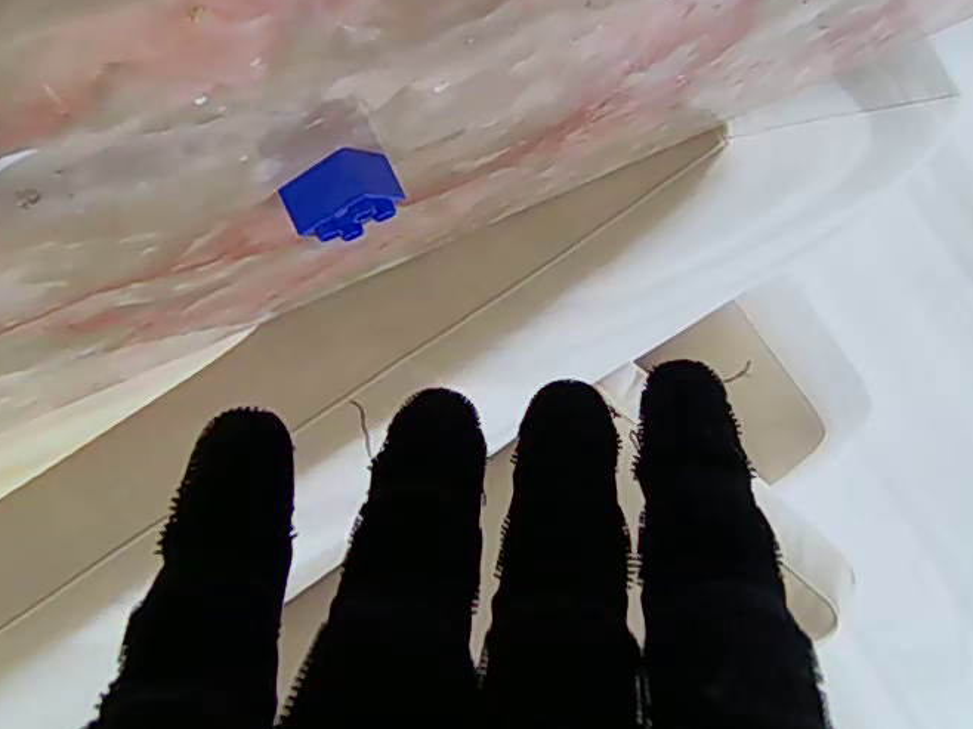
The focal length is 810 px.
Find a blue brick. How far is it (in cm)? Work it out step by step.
Position in the image: (348, 194)
Edge pixels: (294, 226), (393, 167)
Apparent size = sqrt((393 - 294)^2 + (226 - 167)^2) = 115 px
Actual size ≈ 4.2 cm
Distance from the camera = focal length * actual size / apparent size = 810 * 4.2 / 115 = 29.6 cm
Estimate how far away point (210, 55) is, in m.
0.188
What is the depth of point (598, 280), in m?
0.547
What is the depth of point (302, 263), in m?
0.404
